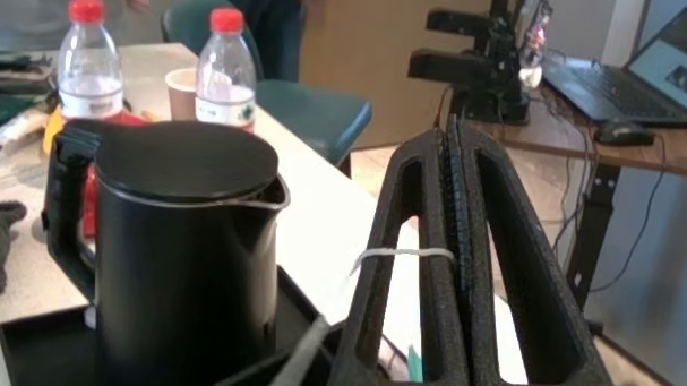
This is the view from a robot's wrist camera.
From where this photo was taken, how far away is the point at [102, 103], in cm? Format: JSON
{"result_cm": 78.3}
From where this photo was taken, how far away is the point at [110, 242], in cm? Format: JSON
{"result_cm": 47.4}
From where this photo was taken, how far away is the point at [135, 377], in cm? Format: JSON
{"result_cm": 50.4}
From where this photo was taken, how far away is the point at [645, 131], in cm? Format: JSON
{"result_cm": 119.1}
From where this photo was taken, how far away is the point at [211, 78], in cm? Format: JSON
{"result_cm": 78.6}
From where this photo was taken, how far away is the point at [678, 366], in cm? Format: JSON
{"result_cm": 164.1}
